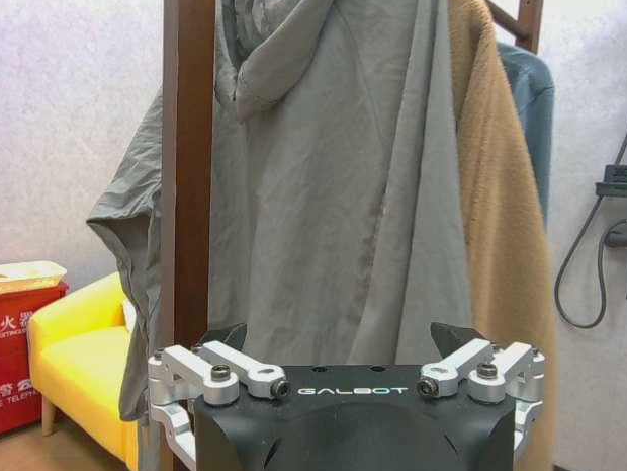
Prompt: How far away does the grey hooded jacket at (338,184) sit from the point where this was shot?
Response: 32.1 centimetres

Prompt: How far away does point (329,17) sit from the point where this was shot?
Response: 30.9 centimetres

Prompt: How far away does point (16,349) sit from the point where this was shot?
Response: 154.3 centimetres

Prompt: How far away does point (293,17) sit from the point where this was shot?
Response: 29.7 centimetres

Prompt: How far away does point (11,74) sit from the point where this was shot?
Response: 159.6 centimetres

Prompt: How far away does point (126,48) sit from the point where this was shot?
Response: 193.2 centimetres

